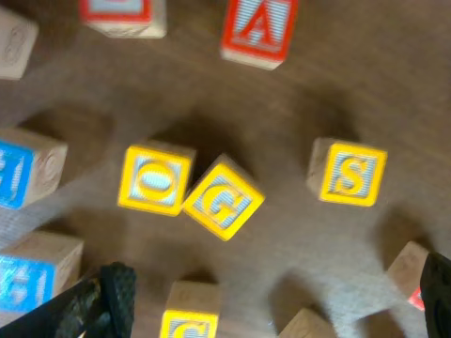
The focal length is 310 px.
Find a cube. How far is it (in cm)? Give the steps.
Pixel: (259, 27)
Edge pixels: (225, 26), (290, 36)
Span in the image = sqrt((290 - 225)^2 + (36 - 26)^2) = 66 px
Physical span ≈ 3.1 cm
Depth = focal length * physical span / span in the image = 310 * 3.1 / 66 = 14.6 cm
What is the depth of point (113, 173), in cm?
17.8
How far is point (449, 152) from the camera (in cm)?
19.8
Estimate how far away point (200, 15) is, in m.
0.166
